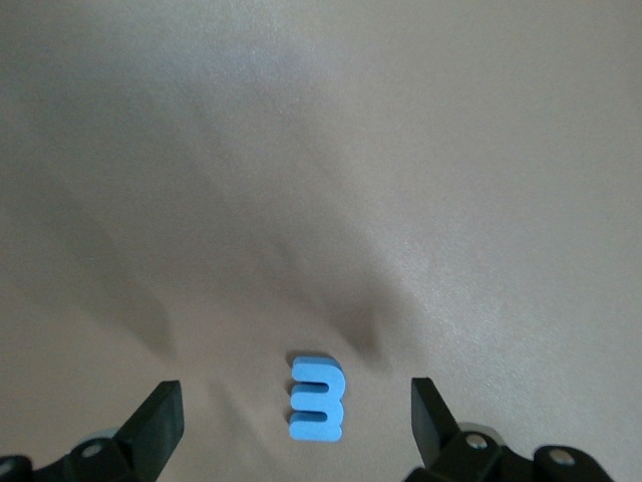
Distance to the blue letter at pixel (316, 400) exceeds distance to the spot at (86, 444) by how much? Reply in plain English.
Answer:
About 2.7 inches.
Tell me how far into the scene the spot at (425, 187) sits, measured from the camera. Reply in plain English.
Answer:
Its depth is about 6.7 inches.
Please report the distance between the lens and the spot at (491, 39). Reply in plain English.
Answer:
That's 6.5 inches.
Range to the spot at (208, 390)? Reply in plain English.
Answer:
Its depth is about 7.2 inches.
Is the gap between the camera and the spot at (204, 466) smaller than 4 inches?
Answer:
no
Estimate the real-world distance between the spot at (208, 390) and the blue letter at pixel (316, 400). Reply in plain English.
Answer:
Approximately 2.0 inches.
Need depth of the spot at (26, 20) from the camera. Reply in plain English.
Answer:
The spot at (26, 20) sits about 6.5 inches away.
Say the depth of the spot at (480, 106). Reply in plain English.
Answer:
I'd say 6.6 inches.
